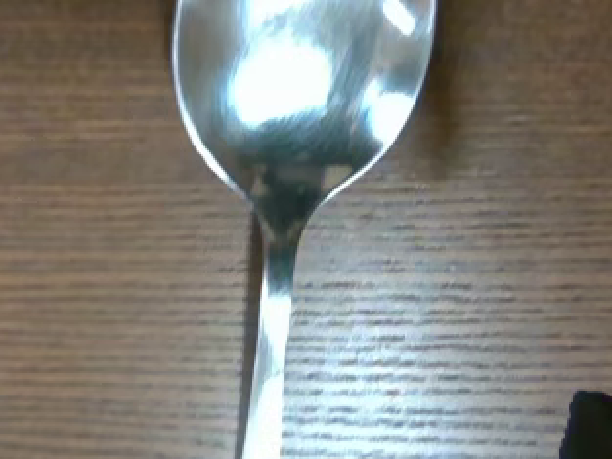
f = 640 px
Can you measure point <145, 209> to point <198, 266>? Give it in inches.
0.6 in
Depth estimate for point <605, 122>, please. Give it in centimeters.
12.2 cm
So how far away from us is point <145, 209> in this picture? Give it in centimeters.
11.9 cm
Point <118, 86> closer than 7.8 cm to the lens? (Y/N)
N
